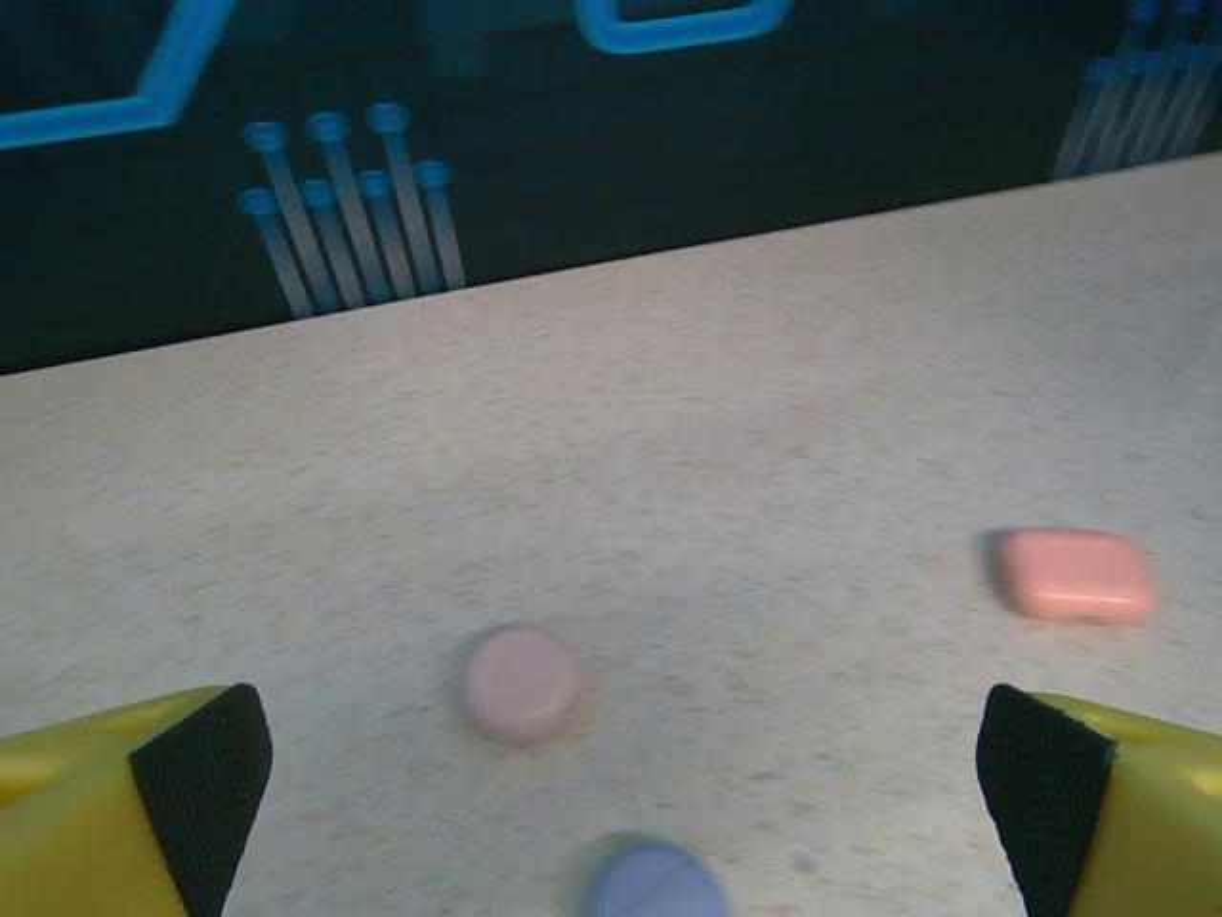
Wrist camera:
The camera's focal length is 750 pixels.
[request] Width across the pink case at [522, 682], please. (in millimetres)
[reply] 48
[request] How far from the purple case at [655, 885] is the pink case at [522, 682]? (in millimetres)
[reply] 91
